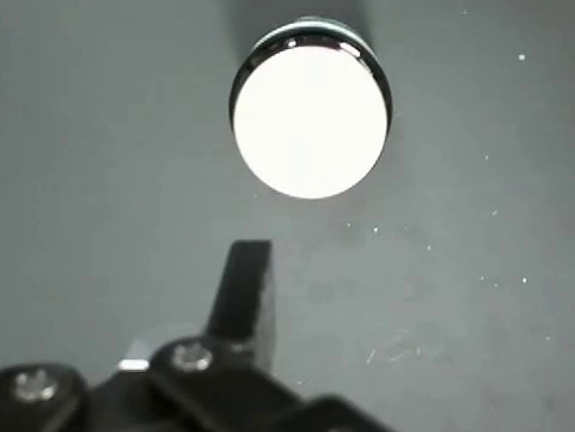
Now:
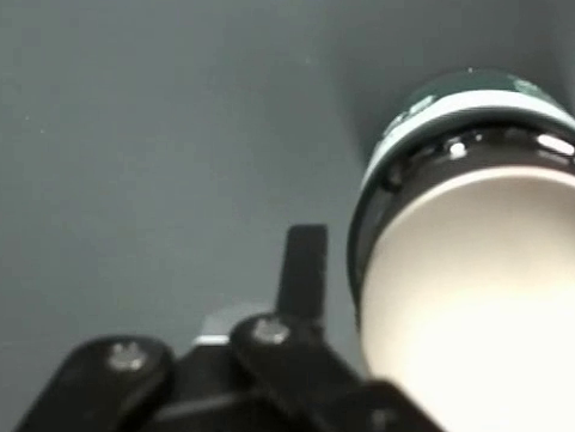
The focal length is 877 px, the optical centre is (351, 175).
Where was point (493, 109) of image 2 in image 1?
[319, 27]
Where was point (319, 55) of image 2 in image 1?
[216, 1]
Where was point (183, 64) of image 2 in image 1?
[126, 1]
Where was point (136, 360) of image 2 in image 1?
on the gripper
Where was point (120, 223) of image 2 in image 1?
[76, 106]
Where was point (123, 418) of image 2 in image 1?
on the gripper
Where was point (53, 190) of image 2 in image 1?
[30, 81]
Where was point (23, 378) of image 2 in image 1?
out of view
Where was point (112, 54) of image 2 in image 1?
out of view
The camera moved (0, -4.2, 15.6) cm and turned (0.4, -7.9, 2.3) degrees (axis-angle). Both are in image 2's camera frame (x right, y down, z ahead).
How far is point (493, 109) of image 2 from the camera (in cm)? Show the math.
Match in image 1: (319, 27)
Lens distortion: small
With the camera's turn undone = (319, 27) rotated by (-0.4, 7.9, -2.3) degrees = (434, 32)
Disparity in y = 32 − 109 = -77 px
Pixels from centre = 32 − 175 = -143 px
Depth = (focal length × move down − pixels from centre × move ahead) / disparity = (877 × (-4.2) − (-143) × 15.6) / (-77) = (-3683.4 − (-2230.8)) / (-77) = -1452.6 / (-77) = 18.9 cm
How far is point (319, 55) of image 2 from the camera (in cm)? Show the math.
Match in image 1: (216, 1)
Lens distortion: small
With the camera's turn undone = (216, 1) rotated by (-0.4, 7.9, -2.3) degrees = (331, 12)
Disparity in y = 12 − 55 = -43 px
Pixels from centre = 12 − 175 = -163 px
Depth = (focal length × move down − pixels from centre × move ahead) / disparity = (877 × (-4.2) − (-163) × 15.6) / (-43) = (-3683.4 − (-2542.8)) / (-43) = -1140.6 / (-43) = 26.5 cm
